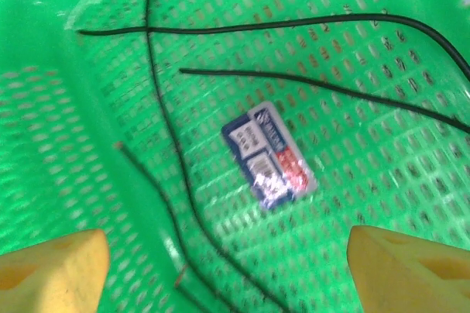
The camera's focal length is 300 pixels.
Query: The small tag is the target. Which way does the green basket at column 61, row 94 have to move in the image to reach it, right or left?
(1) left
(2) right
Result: 2
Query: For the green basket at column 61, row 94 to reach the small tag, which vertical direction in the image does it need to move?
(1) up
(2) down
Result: 2
